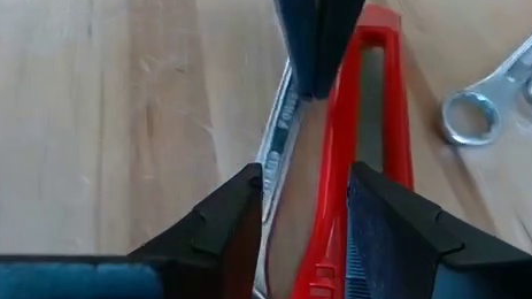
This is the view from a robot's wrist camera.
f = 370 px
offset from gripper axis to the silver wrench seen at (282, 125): Left by 0.3 inches / up by 0.4 inches
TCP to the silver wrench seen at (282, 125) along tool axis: 0.7 inches
